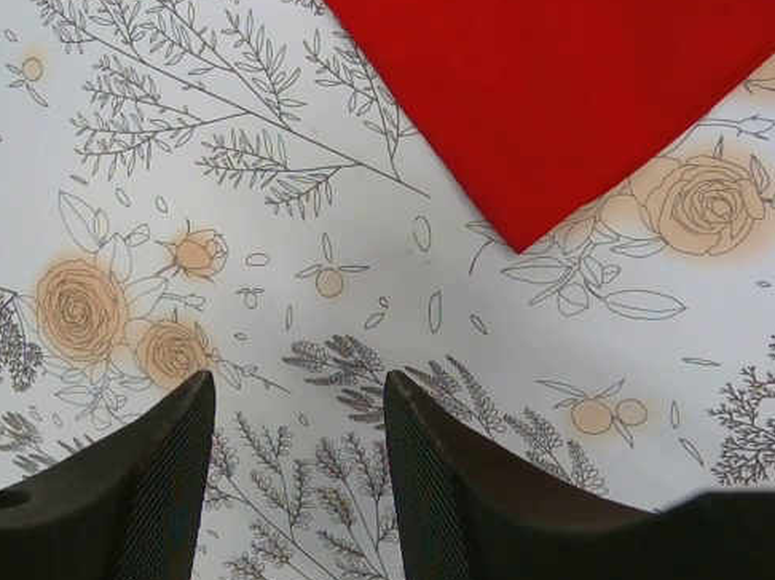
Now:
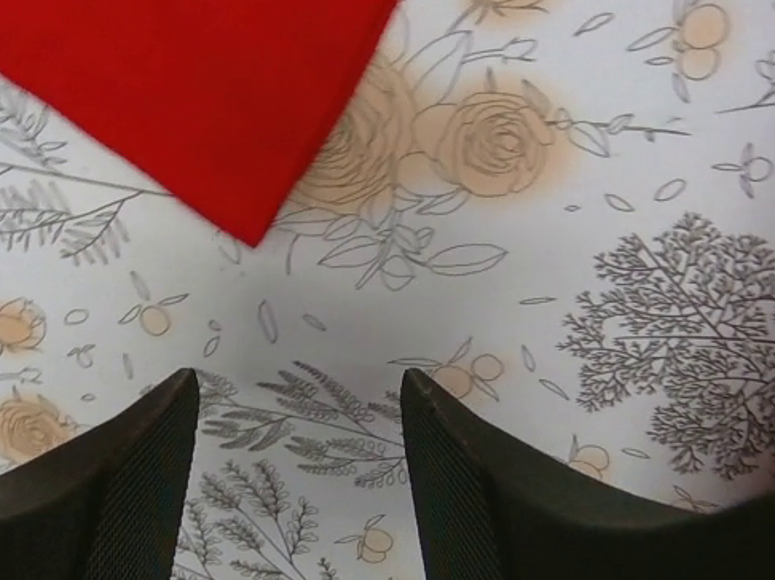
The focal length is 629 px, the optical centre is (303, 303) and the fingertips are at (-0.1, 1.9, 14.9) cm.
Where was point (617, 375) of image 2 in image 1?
[760, 455]
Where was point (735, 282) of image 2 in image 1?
out of view
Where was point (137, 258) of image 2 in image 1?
[334, 222]
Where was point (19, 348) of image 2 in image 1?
[194, 274]
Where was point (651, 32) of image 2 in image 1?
out of view
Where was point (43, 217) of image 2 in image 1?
[261, 163]
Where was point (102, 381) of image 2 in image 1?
[260, 325]
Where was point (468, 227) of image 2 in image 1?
[655, 275]
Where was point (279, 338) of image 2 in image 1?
[440, 330]
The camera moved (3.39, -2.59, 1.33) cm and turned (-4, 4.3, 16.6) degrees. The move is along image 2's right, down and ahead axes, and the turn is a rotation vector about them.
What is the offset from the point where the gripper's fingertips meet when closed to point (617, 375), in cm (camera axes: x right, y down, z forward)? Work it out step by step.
Match in image 1: (760, 455)
Lens distortion: small
Corrected for the turn = (760, 455) rotated by (4, -4.3, -16.6) degrees = (706, 282)
Parallax in y = 282 - 375 = -93 px
Pixels from centre = 282 - 303 = -21 px
Depth = (focal length * move down - pixels from centre * move ahead) / parallax = (629 * (-2.59) - (-21) * 1.33) / (-93) = (-1629.11 - (-27.93)) / (-93) = -1601.18 / (-93) = 17.2 cm
Right of the camera = (x - centre x) * depth / focal length = (617 - 303) * 17.2 / 629 = 8.6 cm
Down from the camera = (y - centre y) * depth / focal length = (375 - 303) * 17.2 / 629 = 2.0 cm
Offset = (right, down, depth) - fingertips = (8.6, 2.0, 17.2) - (-0.1, 1.9, 14.9) = (8.7, 0.1, 2.3) cm
Is that point where the fingertips would close? no
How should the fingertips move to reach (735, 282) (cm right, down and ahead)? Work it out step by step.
Match in image 1: out of view, so can't triangulate
Depth by eye: about 15.9 cm
Right of the camera: about 11.1 cm
Down from the camera: about -0.5 cm
Offset = (right, down, depth) - fingertips = (11.1, -0.5, 15.9) - (-0.1, 1.9, 14.9) = (11.2, -2.4, 1.0) cm
Is that point where the fingertips would close? no
